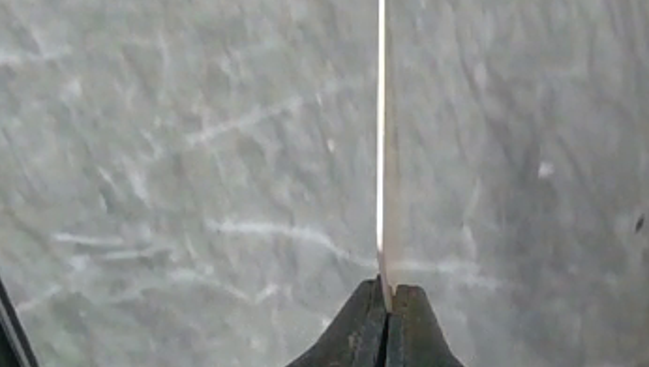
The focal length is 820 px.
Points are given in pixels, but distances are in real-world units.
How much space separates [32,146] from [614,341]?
0.252 metres

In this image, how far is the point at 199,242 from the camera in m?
0.318

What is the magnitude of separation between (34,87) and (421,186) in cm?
14.5

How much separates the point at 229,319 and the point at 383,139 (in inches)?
3.69

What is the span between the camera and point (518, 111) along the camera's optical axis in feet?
1.043

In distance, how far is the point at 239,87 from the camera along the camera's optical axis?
30.3 centimetres

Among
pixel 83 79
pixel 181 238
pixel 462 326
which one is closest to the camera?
pixel 83 79

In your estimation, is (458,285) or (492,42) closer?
(492,42)

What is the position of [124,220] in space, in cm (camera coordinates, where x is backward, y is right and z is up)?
(-31.2, -7.3, -1.4)

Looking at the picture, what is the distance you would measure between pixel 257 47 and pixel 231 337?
11.6 centimetres

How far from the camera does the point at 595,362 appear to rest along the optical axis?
1.163 ft

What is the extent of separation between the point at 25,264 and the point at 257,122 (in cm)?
10.0

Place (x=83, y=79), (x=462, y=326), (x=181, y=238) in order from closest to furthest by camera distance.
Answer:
(x=83, y=79)
(x=181, y=238)
(x=462, y=326)

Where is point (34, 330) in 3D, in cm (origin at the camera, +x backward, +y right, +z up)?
(-32.0, -10.8, -5.6)

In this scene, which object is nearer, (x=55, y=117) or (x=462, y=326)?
(x=55, y=117)

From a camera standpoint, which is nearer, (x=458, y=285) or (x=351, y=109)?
(x=351, y=109)

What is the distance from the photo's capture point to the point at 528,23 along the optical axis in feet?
1.013

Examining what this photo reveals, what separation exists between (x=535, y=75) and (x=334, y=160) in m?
0.086

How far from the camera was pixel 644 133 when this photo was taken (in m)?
0.327

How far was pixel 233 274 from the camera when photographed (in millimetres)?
323

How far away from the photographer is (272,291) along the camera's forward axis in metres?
0.327

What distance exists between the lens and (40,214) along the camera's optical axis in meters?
0.308

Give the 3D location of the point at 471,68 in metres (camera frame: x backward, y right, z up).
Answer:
(-0.311, 0.057, 0.044)
